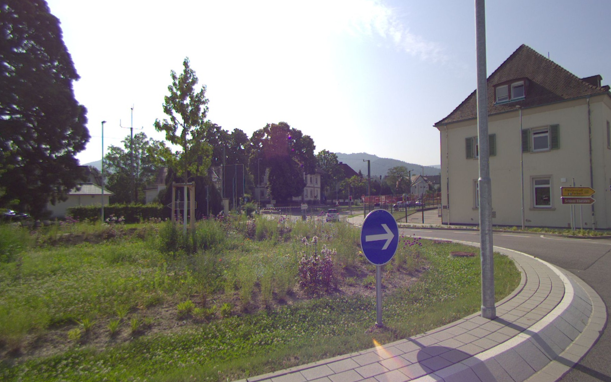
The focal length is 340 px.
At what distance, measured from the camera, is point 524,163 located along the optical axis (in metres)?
25.0

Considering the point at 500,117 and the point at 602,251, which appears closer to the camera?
the point at 602,251

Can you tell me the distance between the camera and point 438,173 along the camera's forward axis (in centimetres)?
3024

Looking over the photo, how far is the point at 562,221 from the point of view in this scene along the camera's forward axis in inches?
918

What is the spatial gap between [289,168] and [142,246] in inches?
2515

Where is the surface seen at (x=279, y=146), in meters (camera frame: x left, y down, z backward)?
(5.45, -8.79, -70.59)

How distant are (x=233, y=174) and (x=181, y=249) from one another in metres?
34.0

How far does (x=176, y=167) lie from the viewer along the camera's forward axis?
11568 millimetres

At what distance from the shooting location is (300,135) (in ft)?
240

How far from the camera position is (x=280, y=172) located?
2892 inches

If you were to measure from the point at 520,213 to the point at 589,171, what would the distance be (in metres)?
5.38

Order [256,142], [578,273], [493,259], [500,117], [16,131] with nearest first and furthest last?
1. [578,273]
2. [493,259]
3. [500,117]
4. [16,131]
5. [256,142]

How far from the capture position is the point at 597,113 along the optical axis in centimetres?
2188

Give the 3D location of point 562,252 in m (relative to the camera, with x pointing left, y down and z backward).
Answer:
(-7.31, 1.67, -9.43)

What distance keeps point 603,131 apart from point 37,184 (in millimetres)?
46147

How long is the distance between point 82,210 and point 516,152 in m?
38.5

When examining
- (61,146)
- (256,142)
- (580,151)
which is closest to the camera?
(580,151)

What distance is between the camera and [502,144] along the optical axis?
26249 mm

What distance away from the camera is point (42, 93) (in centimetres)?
2880

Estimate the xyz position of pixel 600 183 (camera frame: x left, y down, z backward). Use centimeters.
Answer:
(-1938, -44, -2173)

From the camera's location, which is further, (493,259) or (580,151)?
(580,151)

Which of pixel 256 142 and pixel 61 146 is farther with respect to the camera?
pixel 256 142

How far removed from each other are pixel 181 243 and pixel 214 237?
1.02 metres
